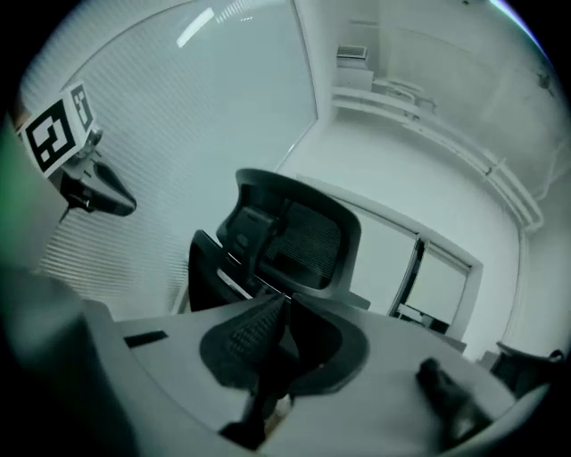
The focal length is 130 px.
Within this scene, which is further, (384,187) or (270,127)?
(384,187)

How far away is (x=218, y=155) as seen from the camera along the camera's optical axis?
2.007 feet

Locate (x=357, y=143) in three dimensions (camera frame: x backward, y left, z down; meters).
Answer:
(-1.304, -0.819, -0.970)

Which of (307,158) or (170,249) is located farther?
(307,158)

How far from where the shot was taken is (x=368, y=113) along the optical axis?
140.5 cm

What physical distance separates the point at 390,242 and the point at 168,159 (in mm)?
1649

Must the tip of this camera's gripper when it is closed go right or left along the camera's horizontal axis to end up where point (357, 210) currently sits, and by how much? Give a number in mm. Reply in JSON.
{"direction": "right", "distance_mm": 711}

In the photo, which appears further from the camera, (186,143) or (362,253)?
(362,253)

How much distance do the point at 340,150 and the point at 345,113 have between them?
2.683ft

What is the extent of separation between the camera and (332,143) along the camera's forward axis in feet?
4.552

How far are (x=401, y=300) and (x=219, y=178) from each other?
175.1cm

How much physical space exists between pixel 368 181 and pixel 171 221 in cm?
153.6

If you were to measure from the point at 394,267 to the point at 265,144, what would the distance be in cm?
147.1

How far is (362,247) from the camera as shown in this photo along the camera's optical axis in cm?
113.2

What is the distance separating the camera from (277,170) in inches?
42.63

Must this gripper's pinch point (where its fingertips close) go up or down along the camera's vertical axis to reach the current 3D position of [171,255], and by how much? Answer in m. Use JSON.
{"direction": "down", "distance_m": 0.103}

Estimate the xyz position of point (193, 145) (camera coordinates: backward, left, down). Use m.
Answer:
(-0.481, 0.419, -0.366)

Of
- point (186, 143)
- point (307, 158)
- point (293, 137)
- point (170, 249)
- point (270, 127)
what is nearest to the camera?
point (186, 143)

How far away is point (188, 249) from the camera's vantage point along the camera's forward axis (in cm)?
68.1

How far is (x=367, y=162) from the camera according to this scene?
1205 mm

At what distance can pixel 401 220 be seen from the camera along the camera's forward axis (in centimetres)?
103.6

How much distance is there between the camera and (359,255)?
1.119 meters

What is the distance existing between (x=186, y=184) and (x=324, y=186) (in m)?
1.181

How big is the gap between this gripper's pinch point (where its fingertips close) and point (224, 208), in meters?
0.819

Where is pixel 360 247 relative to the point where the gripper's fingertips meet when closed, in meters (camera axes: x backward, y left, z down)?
(-1.031, -0.690, 0.135)

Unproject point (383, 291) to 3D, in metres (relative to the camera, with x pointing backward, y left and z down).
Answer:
(-0.973, -0.854, 0.567)

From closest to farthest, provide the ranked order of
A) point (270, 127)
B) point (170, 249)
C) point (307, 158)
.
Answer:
point (170, 249), point (270, 127), point (307, 158)
